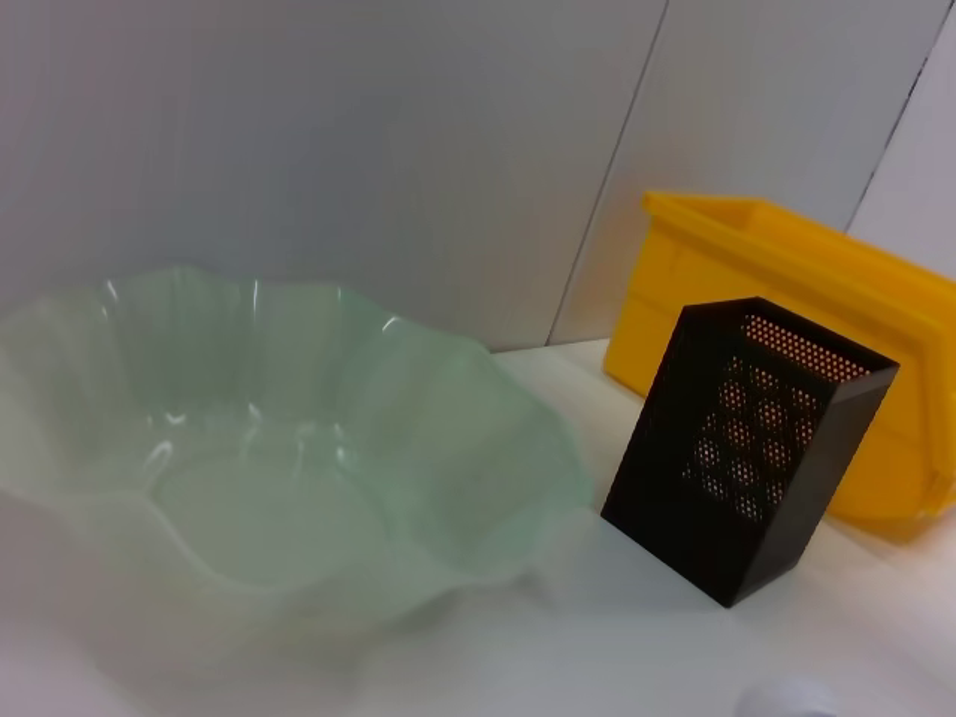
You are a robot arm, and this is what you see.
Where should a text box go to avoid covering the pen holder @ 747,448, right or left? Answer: Left.
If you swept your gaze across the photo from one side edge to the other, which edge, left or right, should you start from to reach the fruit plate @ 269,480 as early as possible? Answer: Left.
